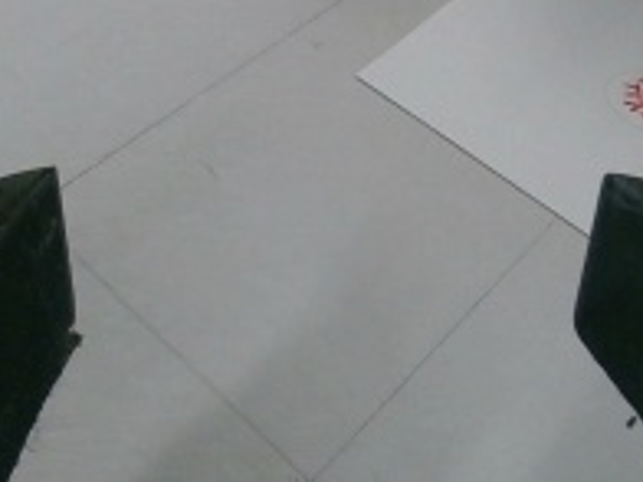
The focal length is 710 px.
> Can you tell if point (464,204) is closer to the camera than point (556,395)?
No.
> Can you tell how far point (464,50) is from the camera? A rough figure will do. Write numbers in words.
Twenty-two centimetres.
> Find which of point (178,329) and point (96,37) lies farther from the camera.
Point (96,37).
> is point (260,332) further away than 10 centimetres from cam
Yes.
